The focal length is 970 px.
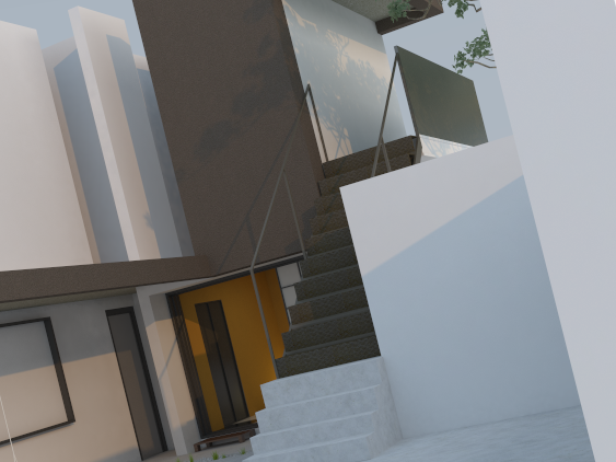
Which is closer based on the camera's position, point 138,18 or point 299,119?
point 299,119

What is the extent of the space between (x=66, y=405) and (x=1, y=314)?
134cm

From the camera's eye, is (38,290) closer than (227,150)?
Yes

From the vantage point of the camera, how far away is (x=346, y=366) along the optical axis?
27.1 ft

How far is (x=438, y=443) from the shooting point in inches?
293

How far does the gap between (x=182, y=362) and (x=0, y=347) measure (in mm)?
2419

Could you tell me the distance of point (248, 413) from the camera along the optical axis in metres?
13.6

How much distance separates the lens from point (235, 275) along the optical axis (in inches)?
477

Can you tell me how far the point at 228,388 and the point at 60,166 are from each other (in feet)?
12.0

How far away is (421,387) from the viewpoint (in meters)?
8.15

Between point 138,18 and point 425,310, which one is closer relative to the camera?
point 425,310

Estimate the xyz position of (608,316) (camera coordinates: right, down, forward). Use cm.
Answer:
(114, 32, 359)

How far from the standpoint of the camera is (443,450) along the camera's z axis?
23.2 ft

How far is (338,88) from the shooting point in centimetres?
1227

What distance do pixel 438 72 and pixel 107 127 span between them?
4.21 metres

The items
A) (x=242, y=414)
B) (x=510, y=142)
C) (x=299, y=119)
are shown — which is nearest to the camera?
(x=510, y=142)

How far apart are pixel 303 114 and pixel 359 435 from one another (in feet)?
14.7

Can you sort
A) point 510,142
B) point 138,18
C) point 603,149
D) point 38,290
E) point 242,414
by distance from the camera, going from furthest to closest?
point 242,414 → point 138,18 → point 38,290 → point 510,142 → point 603,149

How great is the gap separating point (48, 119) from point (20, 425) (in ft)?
13.4

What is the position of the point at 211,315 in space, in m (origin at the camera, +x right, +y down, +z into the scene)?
(-1.32, 1.18, 13.41)

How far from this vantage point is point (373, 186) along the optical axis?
327 inches

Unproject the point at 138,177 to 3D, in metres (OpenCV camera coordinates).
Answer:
(-2.18, -0.68, 12.75)

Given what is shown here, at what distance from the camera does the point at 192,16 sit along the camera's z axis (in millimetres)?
11521
